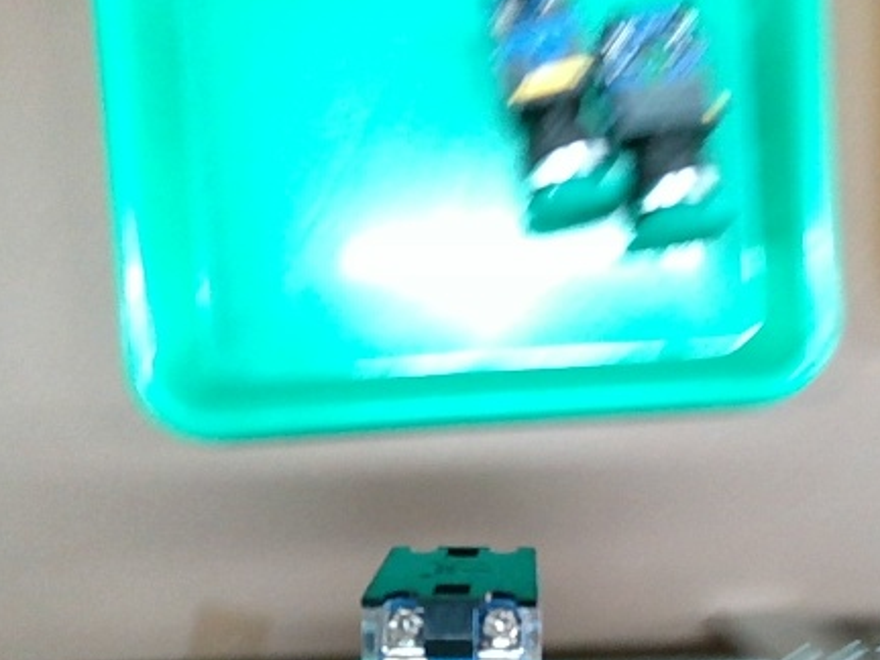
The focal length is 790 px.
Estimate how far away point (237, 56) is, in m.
0.293
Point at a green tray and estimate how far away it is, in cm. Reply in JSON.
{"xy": [335, 265], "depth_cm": 30.0}
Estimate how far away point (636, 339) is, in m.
0.304
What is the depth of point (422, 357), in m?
0.302
